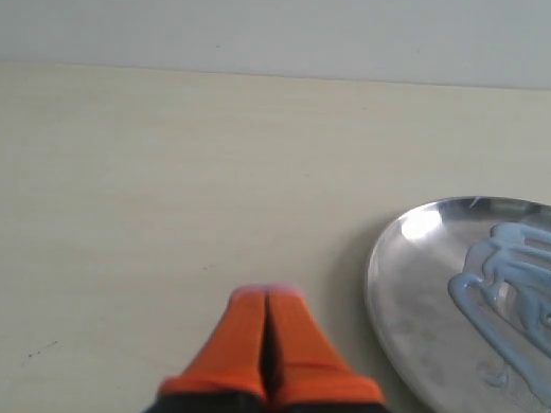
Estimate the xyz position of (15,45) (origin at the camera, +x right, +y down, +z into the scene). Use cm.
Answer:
(-31.0, -19.2, 61.5)

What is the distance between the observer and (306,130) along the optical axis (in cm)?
54.6

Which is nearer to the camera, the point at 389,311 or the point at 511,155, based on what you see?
the point at 389,311

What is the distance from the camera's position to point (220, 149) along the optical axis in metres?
0.502

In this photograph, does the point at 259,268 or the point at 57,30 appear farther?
the point at 57,30

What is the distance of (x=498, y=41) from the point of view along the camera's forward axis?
2.102ft

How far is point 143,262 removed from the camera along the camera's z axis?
14.70 inches

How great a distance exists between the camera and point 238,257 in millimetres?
384

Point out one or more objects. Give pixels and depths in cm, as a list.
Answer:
- steel plate [427,297]: 36.8 cm

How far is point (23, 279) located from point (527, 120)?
542 mm

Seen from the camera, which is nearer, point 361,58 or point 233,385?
point 233,385

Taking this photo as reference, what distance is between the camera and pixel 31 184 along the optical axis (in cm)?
43.4

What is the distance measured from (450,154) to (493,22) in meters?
0.208

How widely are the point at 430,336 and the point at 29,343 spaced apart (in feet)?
0.810

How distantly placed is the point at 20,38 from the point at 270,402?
63.7 cm

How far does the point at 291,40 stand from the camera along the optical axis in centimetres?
62.7

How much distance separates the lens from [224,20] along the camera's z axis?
1.996ft

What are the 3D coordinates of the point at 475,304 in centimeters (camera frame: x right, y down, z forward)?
(13.7, 6.7, 36.6)
